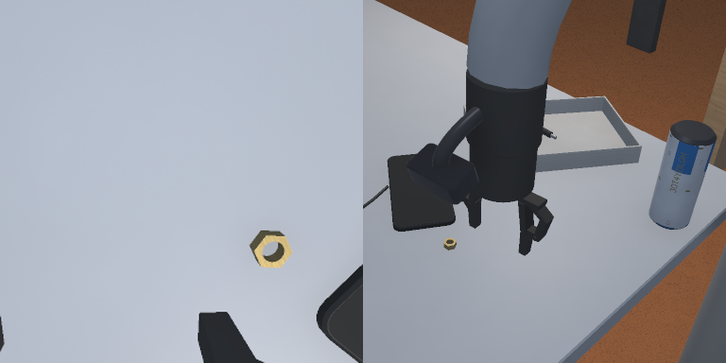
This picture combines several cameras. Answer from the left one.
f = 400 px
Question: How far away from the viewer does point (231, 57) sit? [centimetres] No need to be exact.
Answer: Point (231, 57) is at a depth of 15 cm.

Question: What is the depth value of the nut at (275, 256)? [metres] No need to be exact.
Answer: The nut at (275, 256) sits 0.16 m from the camera.

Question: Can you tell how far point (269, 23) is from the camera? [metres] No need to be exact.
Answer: The distance from the camera to point (269, 23) is 0.15 m.

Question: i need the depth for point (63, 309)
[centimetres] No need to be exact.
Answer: The range from the camera to point (63, 309) is 16 cm.

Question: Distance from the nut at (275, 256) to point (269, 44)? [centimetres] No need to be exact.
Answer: The 3D distance between point (269, 44) and the nut at (275, 256) comes to 8 cm.

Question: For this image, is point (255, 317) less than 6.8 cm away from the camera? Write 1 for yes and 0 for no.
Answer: 0

